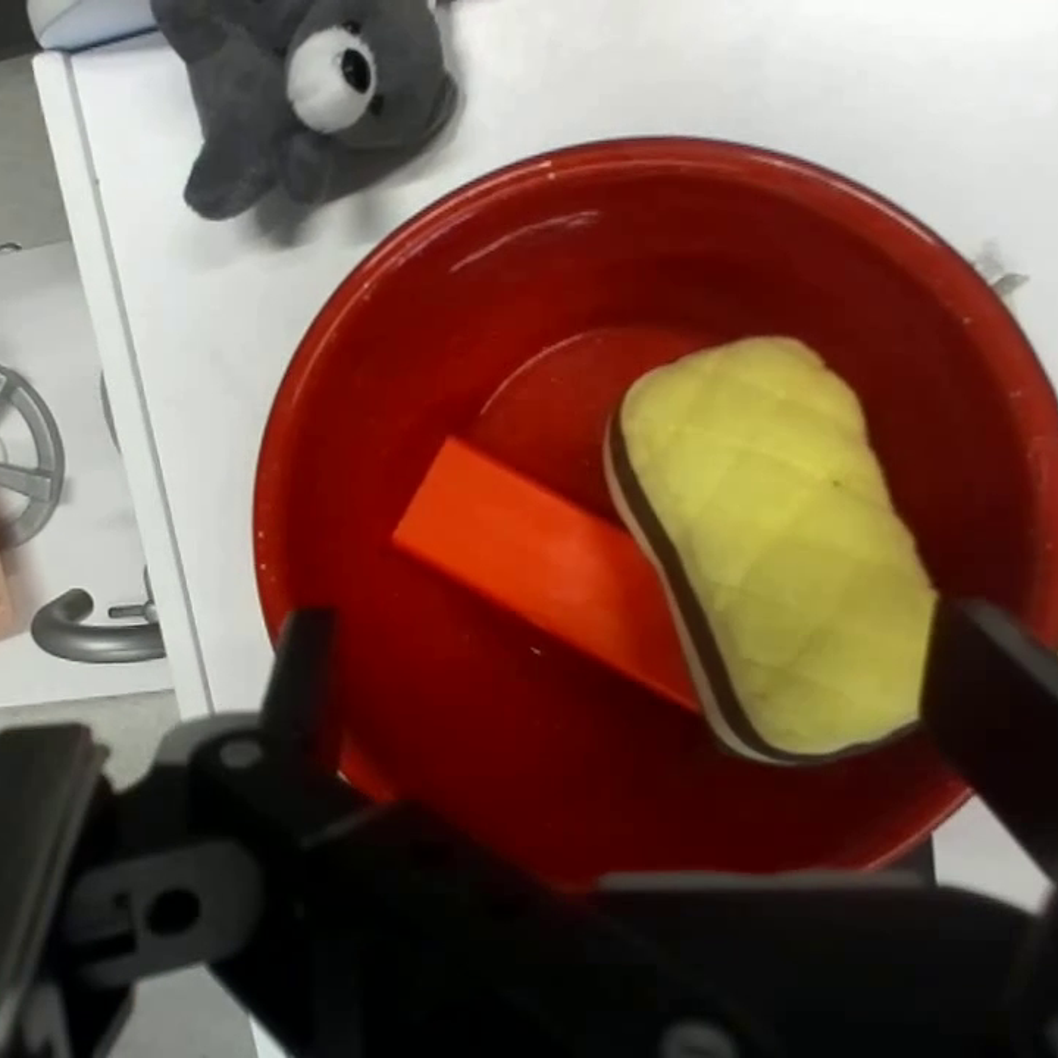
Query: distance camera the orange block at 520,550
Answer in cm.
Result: about 25.0cm
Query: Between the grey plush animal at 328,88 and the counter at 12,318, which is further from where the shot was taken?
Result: the counter
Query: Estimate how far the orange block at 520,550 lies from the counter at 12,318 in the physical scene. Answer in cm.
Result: about 55.7cm
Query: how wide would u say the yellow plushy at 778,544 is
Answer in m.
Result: about 0.047m
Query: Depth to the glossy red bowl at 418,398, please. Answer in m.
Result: about 0.255m
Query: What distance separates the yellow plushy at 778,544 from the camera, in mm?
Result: about 207mm
